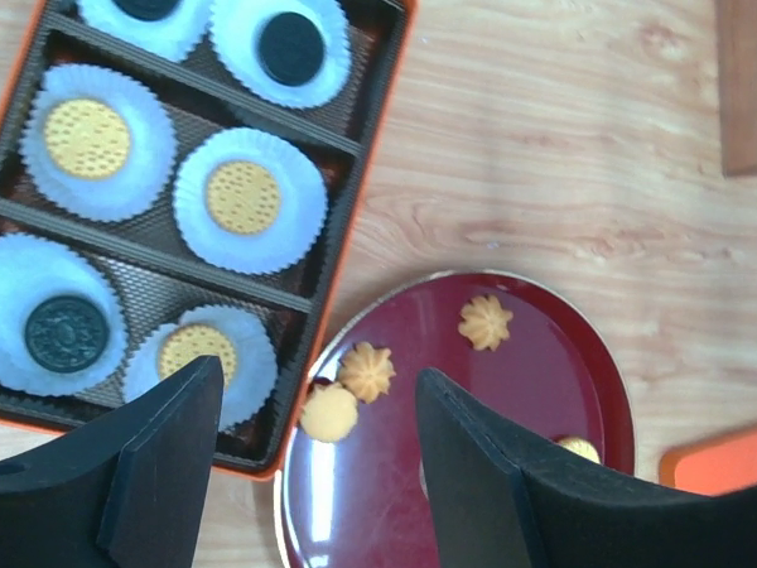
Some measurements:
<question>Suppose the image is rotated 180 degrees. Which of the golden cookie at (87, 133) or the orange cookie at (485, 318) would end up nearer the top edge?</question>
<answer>the orange cookie</answer>
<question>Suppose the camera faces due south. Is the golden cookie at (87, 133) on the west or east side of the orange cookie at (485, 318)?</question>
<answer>east</answer>
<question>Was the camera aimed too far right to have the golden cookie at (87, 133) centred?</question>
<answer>yes</answer>
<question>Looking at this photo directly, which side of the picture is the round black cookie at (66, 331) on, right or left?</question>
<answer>left</answer>
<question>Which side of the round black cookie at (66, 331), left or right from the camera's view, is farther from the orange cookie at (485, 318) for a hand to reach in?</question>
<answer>left</answer>
